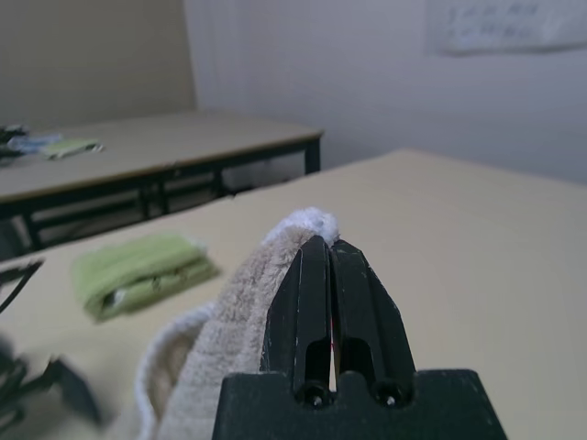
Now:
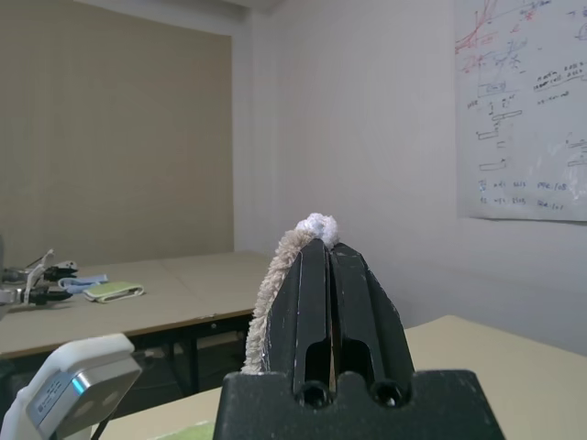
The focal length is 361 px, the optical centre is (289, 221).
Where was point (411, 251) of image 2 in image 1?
[376, 96]
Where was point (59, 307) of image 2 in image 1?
[13, 165]
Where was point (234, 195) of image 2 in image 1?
[191, 48]
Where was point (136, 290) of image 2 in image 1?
[94, 146]
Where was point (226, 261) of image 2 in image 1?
[188, 119]
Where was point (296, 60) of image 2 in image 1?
out of view
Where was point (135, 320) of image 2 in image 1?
[95, 171]
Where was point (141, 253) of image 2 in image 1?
[98, 117]
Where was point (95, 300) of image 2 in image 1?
[51, 157]
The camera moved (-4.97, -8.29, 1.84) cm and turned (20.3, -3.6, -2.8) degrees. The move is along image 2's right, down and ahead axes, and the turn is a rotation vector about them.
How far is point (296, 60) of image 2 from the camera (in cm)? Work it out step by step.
In image 1: out of view, so can't triangulate
Depth by eye ≈ 221.2 cm
